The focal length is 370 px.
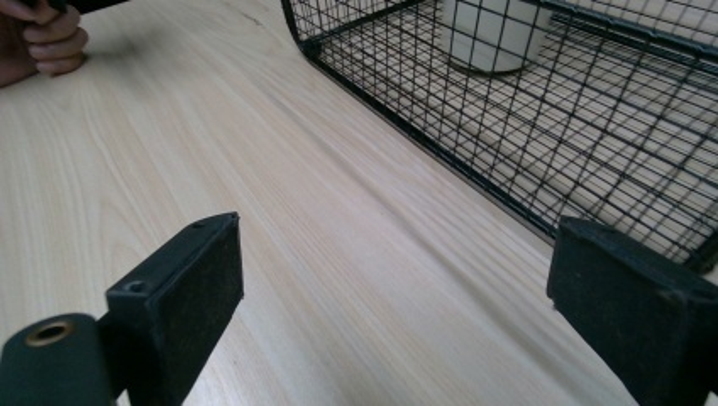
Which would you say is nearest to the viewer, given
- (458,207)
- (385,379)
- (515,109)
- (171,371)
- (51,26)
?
(171,371)

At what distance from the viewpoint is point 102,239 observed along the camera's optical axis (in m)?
0.213

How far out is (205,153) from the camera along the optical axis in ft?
0.840

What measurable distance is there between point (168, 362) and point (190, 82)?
316 mm

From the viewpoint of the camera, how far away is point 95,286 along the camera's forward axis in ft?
0.632

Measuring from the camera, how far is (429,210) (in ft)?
0.678

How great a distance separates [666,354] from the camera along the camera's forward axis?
2.41 inches

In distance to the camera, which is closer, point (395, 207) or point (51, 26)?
point (395, 207)

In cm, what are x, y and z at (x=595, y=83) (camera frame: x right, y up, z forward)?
(17.5, 8.8, 26.9)

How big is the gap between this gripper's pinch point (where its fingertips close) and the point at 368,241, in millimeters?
85

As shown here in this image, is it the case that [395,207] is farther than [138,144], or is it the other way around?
[138,144]

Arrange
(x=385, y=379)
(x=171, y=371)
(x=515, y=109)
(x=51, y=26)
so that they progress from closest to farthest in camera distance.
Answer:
(x=171, y=371)
(x=385, y=379)
(x=515, y=109)
(x=51, y=26)

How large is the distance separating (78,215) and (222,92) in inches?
5.60

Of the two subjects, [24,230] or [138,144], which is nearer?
[24,230]

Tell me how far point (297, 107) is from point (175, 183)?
4.11 inches

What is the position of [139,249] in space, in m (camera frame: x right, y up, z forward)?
(-0.123, -0.026, 0.206)

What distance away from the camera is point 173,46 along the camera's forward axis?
0.373 meters

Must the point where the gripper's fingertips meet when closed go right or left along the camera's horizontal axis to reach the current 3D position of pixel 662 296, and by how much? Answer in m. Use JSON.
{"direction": "right", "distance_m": 0.042}

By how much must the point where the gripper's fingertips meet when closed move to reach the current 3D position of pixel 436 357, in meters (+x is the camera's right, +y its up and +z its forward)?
(0.024, -0.059, 0.044)

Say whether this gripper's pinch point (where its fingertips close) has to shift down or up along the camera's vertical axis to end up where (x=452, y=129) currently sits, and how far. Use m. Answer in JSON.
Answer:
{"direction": "up", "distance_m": 0.056}

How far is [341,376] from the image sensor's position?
15.3 centimetres

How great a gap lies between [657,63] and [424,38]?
0.604ft

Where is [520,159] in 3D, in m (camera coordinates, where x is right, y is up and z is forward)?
(0.092, 0.024, 0.208)

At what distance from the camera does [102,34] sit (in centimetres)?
40.6

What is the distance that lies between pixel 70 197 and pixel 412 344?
0.772ft

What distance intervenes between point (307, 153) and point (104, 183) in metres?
0.137

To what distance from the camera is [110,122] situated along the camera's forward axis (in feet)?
0.954
